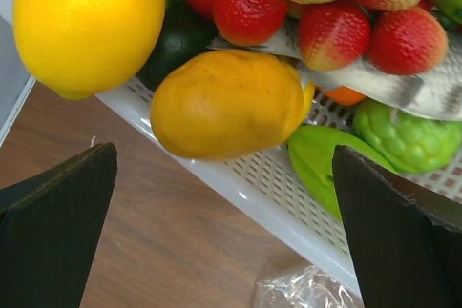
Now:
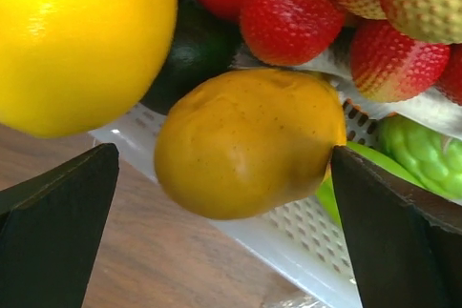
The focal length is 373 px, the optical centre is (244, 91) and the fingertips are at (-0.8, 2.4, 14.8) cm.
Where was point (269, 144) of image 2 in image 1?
[232, 97]
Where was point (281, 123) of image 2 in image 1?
[240, 82]
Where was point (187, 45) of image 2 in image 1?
[177, 34]
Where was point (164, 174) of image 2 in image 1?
[155, 121]
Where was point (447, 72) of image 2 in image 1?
[370, 46]
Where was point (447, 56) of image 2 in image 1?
[366, 32]
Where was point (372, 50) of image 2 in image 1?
[308, 28]
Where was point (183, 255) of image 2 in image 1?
[186, 232]
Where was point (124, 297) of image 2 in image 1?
[134, 269]
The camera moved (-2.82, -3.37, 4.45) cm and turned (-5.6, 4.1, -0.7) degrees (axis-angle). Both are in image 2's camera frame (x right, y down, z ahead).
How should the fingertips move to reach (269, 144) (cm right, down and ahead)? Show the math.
Same point in image 1: (232, 97)
Lens distortion: small
With the camera's turn undone = (232, 97) rotated by (5.6, -4.1, 0.7) degrees = (205, 60)
Shift in y = 60 - 144 = -84 px
Pixels from centre = 60 - 91 = -31 px
Depth = (focal length * move down - pixels from centre * move ahead) / shift = (373 * (-3.37) - (-31) * 4.45) / (-84) = (-1257.01 - (-137.95)) / (-84) = -1119.06 / (-84) = 13.3 cm
Right of the camera = (x - centre x) * depth / focal length = (269 - 244) * 13.3 / 373 = 0.9 cm
Down from the camera = (y - centre y) * depth / focal length = (144 - 91) * 13.3 / 373 = 1.9 cm
From the fingertips = (right, down, depth) - fingertips = (0.9, 1.9, 13.3) - (-0.8, 2.4, 14.8) = (1.7, -0.5, -1.5) cm
Would closing now pinch that exact spot? maybe
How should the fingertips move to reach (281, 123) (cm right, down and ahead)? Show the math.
Same point in image 1: (240, 82)
Lens distortion: small
With the camera's turn undone = (240, 82) rotated by (5.6, -4.1, 0.7) degrees = (213, 45)
Shift in y = 45 - 123 = -78 px
Pixels from centre = 45 - 91 = -46 px
Depth = (focal length * move down - pixels from centre * move ahead) / shift = (373 * (-3.37) - (-46) * 4.45) / (-78) = (-1257.01 - (-204.7)) / (-78) = -1052.31 / (-78) = 13.5 cm
Right of the camera = (x - centre x) * depth / focal length = (281 - 244) * 13.5 / 373 = 1.3 cm
Down from the camera = (y - centre y) * depth / focal length = (123 - 91) * 13.5 / 373 = 1.2 cm
From the fingertips = (right, down, depth) - fingertips = (1.3, 1.2, 13.5) - (-0.8, 2.4, 14.8) = (2.1, -1.2, -1.3) cm
Would closing now pinch that exact spot? maybe
